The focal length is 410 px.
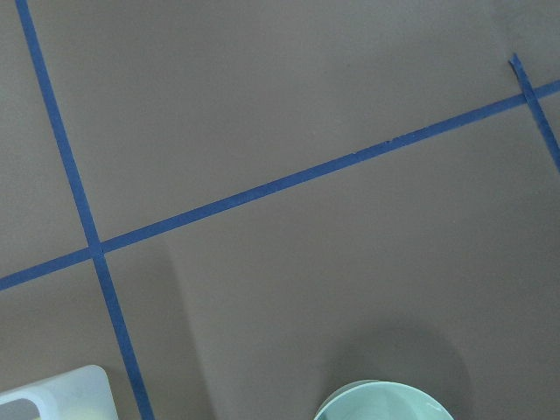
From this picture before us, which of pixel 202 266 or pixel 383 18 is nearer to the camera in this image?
pixel 202 266

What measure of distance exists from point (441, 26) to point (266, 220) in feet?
0.77

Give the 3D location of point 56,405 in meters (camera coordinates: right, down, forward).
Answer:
(-0.132, 0.114, 0.240)

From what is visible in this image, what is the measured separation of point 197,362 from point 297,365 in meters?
0.08

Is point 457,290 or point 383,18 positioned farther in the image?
point 383,18

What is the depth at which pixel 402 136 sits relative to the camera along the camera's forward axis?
0.35 meters

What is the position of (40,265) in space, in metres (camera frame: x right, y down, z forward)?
(-0.200, 0.044, 0.339)

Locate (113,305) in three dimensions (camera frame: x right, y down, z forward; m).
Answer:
(-0.138, 0.077, 0.335)

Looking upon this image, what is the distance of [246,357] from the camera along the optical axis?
0.33m

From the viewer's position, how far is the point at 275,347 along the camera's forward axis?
1.090 ft

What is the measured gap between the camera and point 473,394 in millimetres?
329

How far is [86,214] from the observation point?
34.4cm

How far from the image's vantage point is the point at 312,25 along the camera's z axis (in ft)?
1.20

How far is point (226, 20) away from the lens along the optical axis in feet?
1.20

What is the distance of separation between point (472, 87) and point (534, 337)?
21.9 cm

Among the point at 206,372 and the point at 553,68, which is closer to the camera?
the point at 206,372

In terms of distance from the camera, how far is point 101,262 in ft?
1.11

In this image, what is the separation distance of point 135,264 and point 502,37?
0.38m

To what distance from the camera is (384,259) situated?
13.43 inches

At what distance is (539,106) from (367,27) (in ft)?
0.55

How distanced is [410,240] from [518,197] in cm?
10.1
